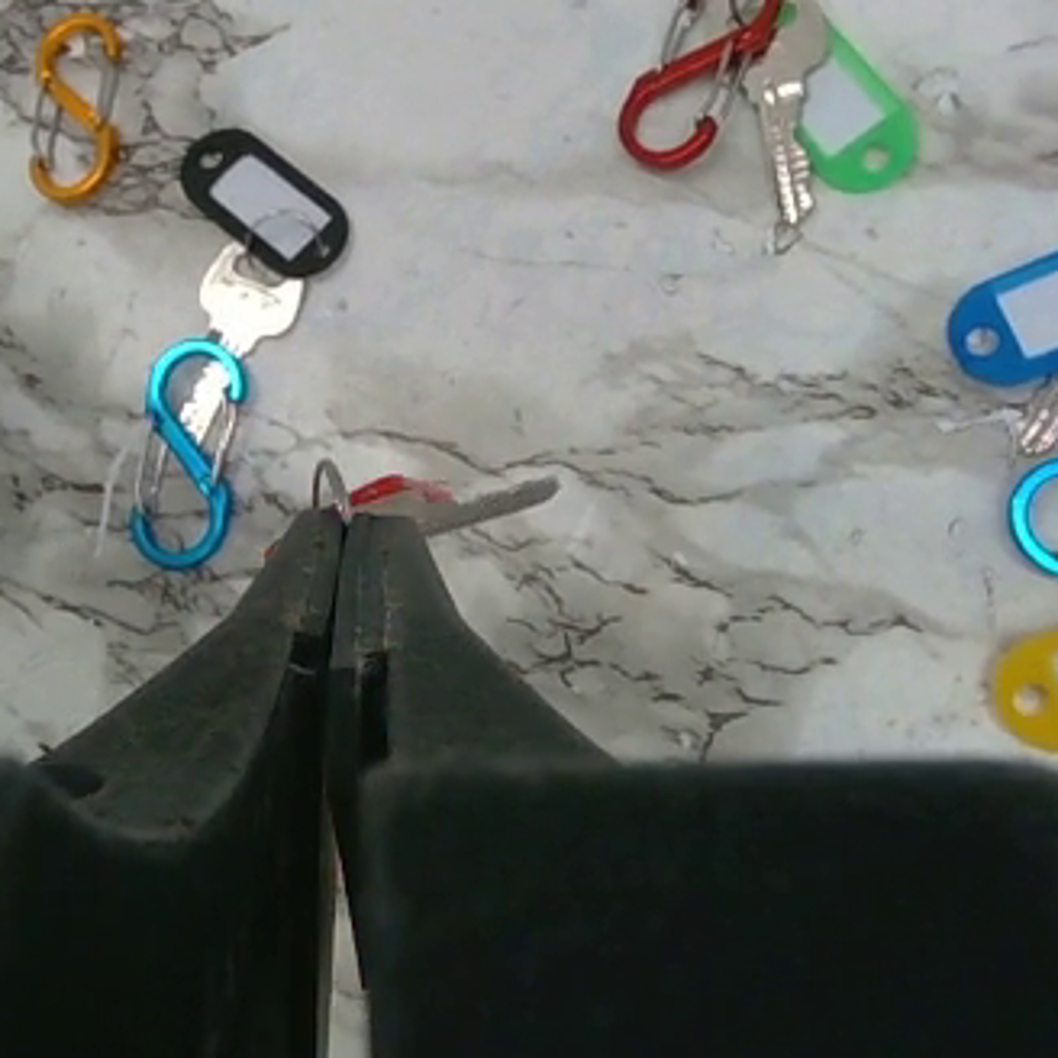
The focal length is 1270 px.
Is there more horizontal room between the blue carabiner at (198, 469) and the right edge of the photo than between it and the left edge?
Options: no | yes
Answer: yes
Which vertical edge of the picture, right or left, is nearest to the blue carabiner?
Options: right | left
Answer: left
